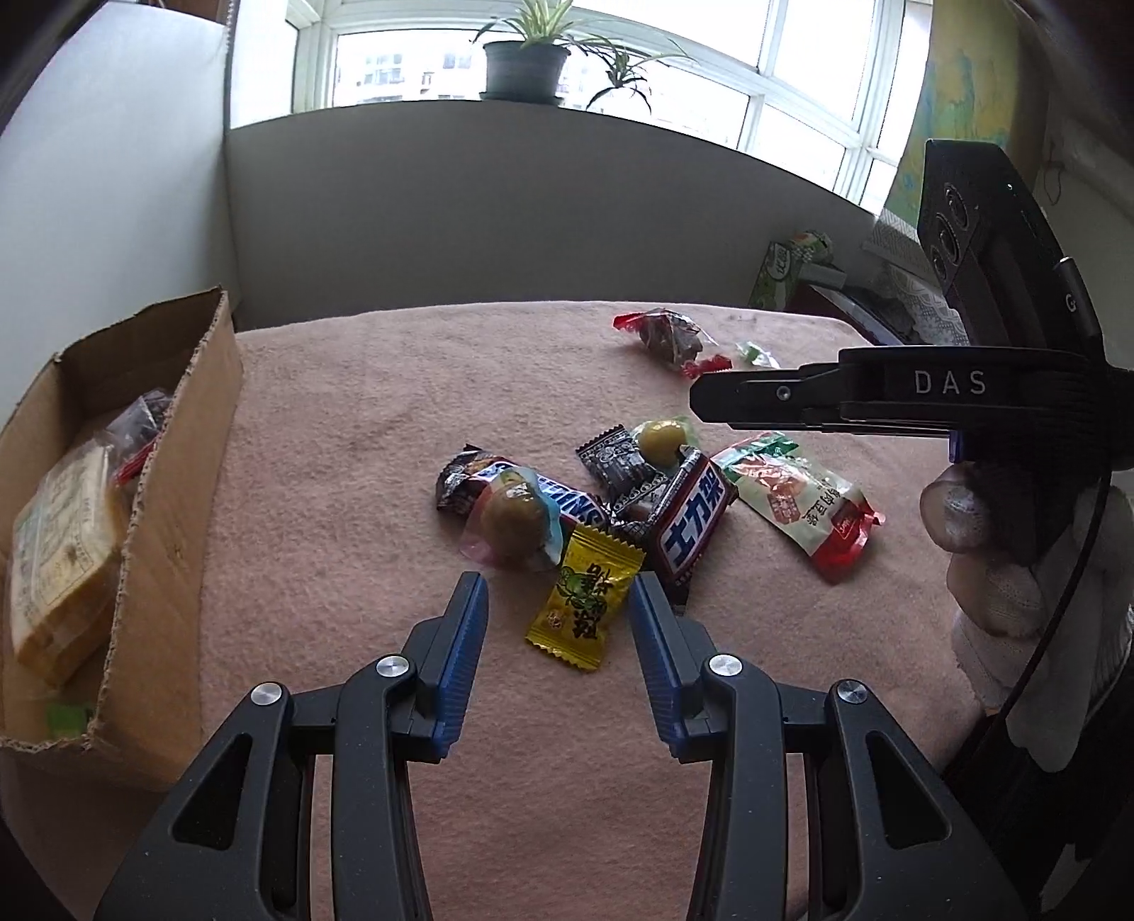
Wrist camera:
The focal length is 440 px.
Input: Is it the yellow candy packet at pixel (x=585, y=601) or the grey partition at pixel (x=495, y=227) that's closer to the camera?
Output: yellow candy packet
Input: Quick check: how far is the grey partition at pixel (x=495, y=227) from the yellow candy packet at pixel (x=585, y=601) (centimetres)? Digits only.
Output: 71.9
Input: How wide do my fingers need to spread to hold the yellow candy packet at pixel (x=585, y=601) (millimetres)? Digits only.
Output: 25
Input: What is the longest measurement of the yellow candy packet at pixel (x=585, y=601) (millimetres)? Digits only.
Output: 49
